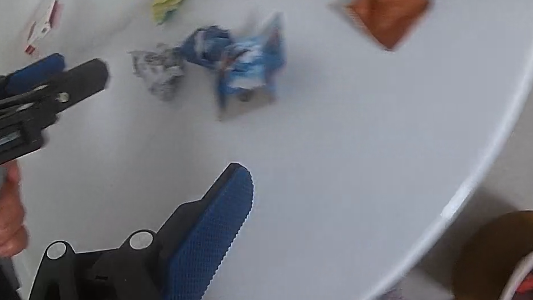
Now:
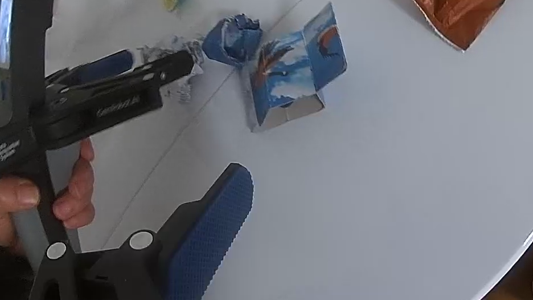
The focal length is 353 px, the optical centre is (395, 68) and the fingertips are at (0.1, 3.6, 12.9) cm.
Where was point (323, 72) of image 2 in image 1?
[270, 68]
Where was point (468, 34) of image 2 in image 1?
[397, 38]
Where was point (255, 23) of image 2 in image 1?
[225, 32]
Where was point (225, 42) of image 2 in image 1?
[201, 48]
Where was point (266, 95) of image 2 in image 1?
[226, 88]
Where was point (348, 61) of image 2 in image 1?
[288, 59]
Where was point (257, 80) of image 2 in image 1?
[221, 77]
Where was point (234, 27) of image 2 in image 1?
[209, 35]
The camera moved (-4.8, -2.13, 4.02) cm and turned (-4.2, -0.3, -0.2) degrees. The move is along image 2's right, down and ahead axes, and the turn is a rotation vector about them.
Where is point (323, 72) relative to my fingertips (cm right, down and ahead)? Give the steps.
In image 1: (270, 68)
Lens distortion: too large to triangulate
Depth ≈ 20.9 cm
Right of the camera = (x - centre x) × depth / focal length = (323 - 395) × 20.9 / 353 = -4.3 cm
Down from the camera = (y - centre y) × depth / focal length = (72 - 68) × 20.9 / 353 = 0.2 cm
From the fingertips = (right, down, depth) - fingertips = (-4.3, 0.2, 20.9) - (0.1, 3.6, 12.9) = (-4.4, -3.4, 8.0) cm
Between the fingers? no
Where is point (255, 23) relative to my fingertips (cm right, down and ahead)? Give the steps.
In image 1: (225, 32)
Lens distortion: too large to triangulate
Depth ≈ 26.7 cm
Right of the camera ≈ -11.3 cm
Down from the camera ≈ -3.7 cm
From the fingertips = (right, down, depth) - fingertips = (-11.3, -3.7, 26.7) - (0.1, 3.6, 12.9) = (-11.4, -7.3, 13.8) cm
Between the fingers? no
